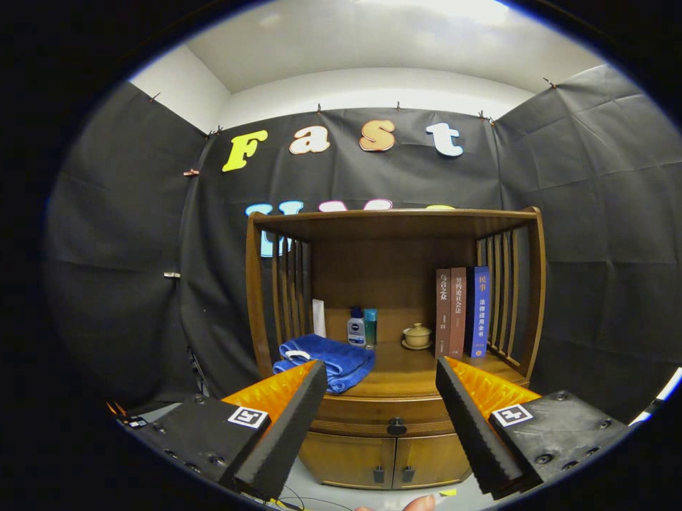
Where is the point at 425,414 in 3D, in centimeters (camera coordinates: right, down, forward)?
(14.1, 34.1, 31.4)

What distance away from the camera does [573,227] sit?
0.576 metres

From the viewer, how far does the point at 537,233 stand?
32.3 centimetres

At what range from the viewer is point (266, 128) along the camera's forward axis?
122.8 cm

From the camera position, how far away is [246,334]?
1.104 m

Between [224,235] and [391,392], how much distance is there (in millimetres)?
1142

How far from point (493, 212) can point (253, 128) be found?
1525 mm

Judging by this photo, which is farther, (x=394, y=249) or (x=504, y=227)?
(x=394, y=249)

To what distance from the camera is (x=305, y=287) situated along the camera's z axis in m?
0.688

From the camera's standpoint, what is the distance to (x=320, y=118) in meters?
1.204

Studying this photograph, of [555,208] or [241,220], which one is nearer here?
[555,208]

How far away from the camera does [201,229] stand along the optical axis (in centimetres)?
116.3

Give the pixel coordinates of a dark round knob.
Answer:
(396, 426)

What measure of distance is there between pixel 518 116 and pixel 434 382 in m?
1.602

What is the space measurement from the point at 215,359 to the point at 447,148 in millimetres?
1916

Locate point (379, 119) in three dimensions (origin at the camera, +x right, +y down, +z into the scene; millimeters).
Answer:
(182, -940, 1160)

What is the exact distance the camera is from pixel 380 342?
2.202 feet

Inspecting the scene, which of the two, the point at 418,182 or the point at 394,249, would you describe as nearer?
the point at 394,249
